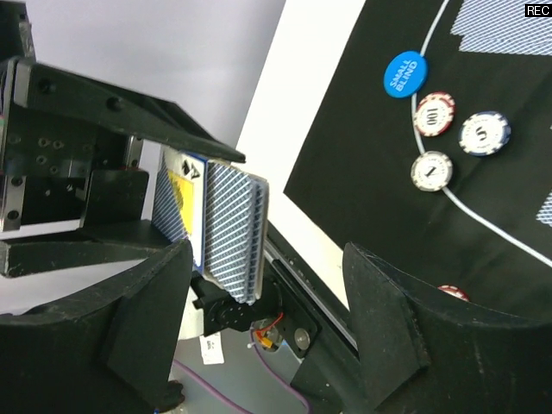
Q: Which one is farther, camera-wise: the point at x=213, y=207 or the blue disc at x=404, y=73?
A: The blue disc at x=404, y=73
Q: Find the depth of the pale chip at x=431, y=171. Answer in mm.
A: 338 mm
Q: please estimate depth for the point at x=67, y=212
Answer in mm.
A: 217 mm
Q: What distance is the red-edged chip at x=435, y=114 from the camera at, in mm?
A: 346 mm
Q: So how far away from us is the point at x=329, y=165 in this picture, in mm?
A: 466 mm
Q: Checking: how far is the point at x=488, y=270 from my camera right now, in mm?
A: 311 mm
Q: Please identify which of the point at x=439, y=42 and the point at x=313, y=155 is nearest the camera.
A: The point at x=439, y=42
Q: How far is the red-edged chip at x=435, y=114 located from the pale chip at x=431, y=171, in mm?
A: 60 mm
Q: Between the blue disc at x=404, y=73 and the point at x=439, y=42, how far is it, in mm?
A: 43 mm
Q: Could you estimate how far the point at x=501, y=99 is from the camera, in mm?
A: 304 mm
